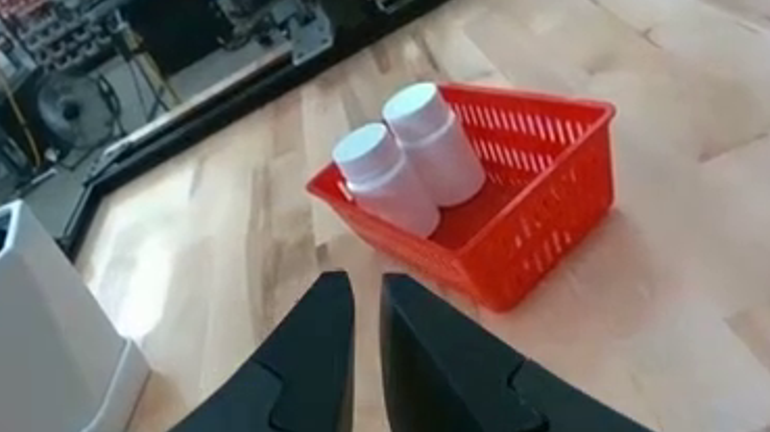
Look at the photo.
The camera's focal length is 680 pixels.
Relative to the gripper, the round cap @ column 416, row 113 is on the right.
Relative to the gripper, the red basket @ column 503, row 238 is on the right.
Counting only the direction the gripper points, the red basket @ column 503, row 238 is ahead of the jaw tips by 20 centimetres.
The axial distance from the jaws to the round cap @ column 416, row 113 is 29 centimetres.
